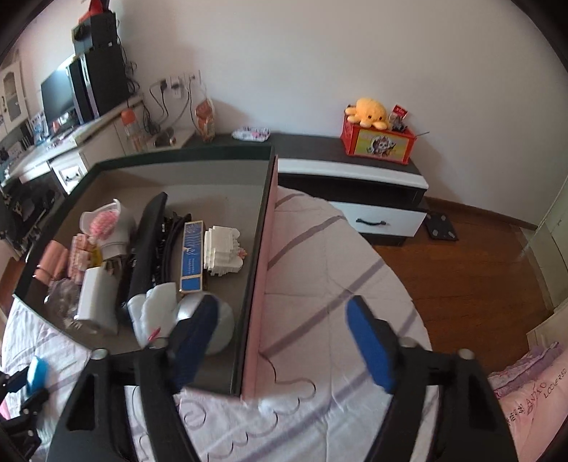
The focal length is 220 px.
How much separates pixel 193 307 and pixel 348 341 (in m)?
0.116

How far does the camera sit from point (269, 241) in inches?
7.75

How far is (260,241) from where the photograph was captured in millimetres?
153

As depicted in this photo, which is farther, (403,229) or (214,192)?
(403,229)

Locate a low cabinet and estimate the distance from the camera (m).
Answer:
[358, 175], 0.862 m

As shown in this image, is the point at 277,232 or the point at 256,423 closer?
the point at 256,423

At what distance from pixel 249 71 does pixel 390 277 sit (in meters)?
1.092

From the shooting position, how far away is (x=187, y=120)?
1043mm

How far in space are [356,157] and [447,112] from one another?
2.266ft

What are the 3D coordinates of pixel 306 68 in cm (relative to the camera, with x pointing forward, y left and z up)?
(84.7, -11.0, 77.3)

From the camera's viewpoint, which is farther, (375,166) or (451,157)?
(451,157)

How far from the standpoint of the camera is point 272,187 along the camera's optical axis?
207 millimetres

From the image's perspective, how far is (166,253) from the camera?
186 millimetres

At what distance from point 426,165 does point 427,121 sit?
309 mm

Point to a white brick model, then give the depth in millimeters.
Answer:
(224,251), 172 millimeters

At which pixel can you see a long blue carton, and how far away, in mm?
[192, 253], 183 mm

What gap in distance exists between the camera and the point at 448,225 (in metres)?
1.239

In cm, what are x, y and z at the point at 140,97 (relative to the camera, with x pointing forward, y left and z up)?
(89.3, 79.7, 76.6)

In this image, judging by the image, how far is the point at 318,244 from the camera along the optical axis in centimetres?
21.3

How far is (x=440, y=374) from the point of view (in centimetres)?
5.3
